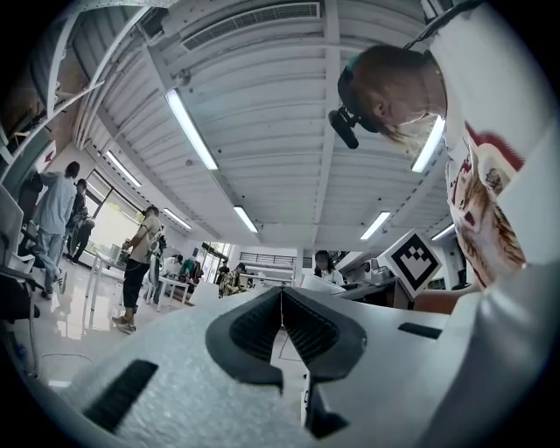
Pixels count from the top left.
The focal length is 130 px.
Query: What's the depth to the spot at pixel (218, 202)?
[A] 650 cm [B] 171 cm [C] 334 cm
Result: C
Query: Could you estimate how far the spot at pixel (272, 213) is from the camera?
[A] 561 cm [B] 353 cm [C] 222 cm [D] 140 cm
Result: B
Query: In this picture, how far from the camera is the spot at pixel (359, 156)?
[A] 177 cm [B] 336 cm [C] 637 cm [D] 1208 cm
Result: A
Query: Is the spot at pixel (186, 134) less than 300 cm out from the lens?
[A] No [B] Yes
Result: B
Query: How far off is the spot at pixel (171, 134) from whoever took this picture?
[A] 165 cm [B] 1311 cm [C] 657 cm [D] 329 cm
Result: A
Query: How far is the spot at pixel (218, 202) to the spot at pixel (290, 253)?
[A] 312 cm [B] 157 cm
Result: A
